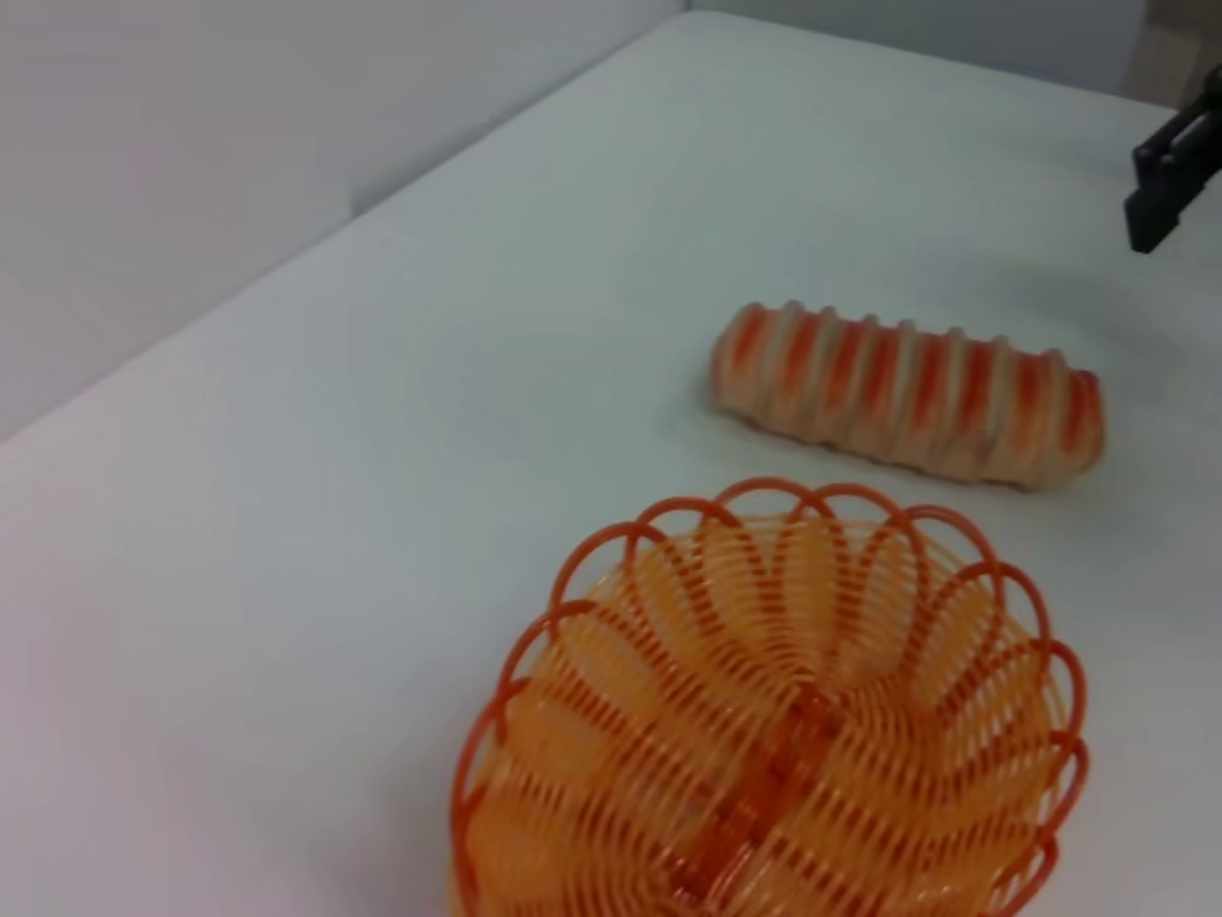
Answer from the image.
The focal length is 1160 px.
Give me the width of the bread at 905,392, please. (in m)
0.050
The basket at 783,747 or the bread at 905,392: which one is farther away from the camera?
bread
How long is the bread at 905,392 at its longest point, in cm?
13.7
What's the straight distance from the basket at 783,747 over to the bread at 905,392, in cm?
14.8
